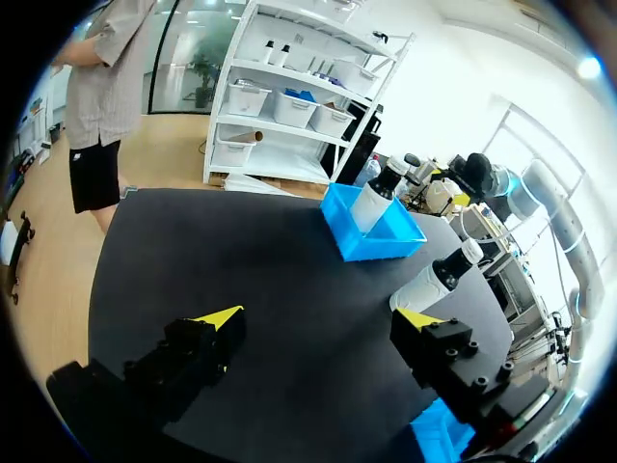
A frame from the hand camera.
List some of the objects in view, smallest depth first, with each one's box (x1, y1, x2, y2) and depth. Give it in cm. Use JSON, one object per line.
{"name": "black and white bottle", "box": [389, 238, 483, 313], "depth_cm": 27.9}
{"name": "black and white bottle", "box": [350, 157, 409, 233], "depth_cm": 36.1}
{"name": "blue plastic bin", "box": [320, 183, 427, 261], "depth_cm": 52.5}
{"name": "white metal shelf", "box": [231, 59, 371, 106], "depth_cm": 103.9}
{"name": "white plastic bin", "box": [228, 84, 272, 117], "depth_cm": 107.3}
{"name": "white plastic bin", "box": [331, 59, 379, 96], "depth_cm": 114.6}
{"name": "white plastic bin", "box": [274, 92, 319, 128], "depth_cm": 119.8}
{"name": "white metal shelf", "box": [216, 103, 349, 148], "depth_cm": 120.7}
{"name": "white plastic bin", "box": [212, 134, 256, 167], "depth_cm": 131.4}
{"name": "brown cardboard tube", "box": [228, 131, 263, 143], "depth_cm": 132.3}
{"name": "white plastic bin", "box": [310, 105, 356, 138], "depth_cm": 137.2}
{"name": "white metal shelf", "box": [210, 143, 330, 185], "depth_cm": 163.8}

